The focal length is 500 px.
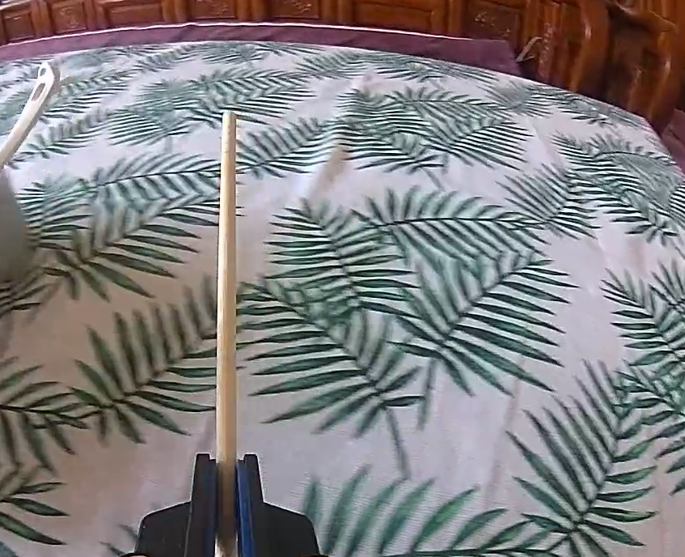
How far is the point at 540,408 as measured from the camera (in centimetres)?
21.1

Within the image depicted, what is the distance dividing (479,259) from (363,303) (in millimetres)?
80

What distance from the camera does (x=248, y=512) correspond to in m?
0.09

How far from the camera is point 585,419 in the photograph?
0.682ft

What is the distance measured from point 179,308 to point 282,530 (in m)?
0.17

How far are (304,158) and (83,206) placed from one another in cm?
16.0

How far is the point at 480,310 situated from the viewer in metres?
0.25

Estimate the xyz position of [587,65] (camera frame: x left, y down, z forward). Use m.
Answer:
(-0.353, -0.297, 0.588)

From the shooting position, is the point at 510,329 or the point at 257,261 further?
the point at 257,261

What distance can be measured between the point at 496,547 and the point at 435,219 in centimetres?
19.9

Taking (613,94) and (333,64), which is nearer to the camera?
(333,64)

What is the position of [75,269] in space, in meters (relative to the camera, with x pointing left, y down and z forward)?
(0.152, -0.009, 0.258)

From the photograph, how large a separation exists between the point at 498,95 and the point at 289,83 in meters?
0.22

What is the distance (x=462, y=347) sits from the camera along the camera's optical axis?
234 mm

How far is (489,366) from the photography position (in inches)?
8.91

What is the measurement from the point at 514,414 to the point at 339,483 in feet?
0.28

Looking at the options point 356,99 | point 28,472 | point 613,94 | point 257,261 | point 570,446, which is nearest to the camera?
point 28,472

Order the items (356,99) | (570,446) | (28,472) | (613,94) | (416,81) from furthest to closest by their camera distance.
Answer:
(613,94) → (416,81) → (356,99) → (570,446) → (28,472)

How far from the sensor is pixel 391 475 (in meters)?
0.18

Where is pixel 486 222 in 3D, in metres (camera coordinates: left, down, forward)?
(-0.094, -0.037, 0.312)

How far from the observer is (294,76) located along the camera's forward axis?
49.3 centimetres

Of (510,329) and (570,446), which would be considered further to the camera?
(510,329)

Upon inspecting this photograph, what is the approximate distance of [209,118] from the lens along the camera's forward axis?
409 mm
